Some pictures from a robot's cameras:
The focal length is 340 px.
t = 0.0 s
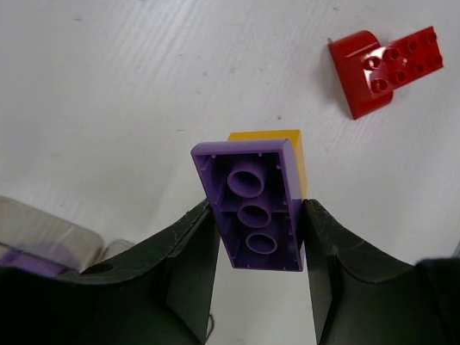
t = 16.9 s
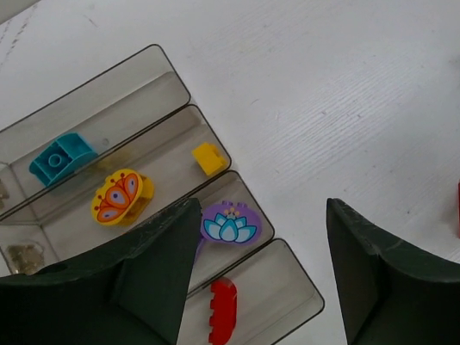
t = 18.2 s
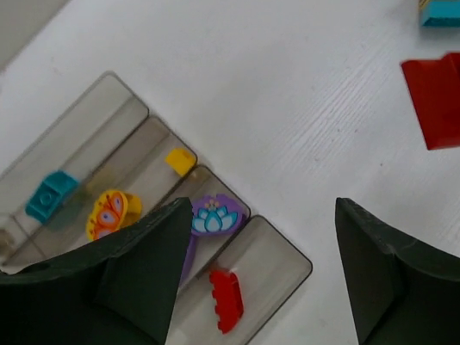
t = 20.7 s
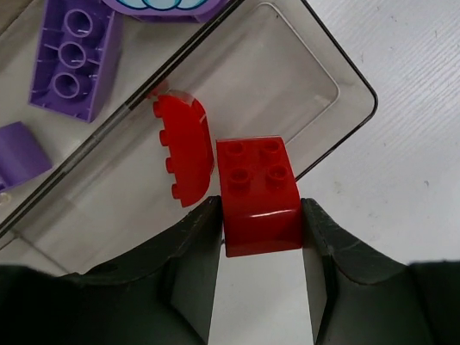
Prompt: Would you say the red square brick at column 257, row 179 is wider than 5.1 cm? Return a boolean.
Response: False

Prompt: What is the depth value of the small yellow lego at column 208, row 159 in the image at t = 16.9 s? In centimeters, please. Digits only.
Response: 34.8

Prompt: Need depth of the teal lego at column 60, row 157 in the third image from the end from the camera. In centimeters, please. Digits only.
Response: 34.3

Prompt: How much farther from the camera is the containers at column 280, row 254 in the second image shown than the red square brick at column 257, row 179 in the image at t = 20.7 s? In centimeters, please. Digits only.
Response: 22.5

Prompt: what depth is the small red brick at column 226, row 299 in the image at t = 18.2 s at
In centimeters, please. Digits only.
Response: 34.2

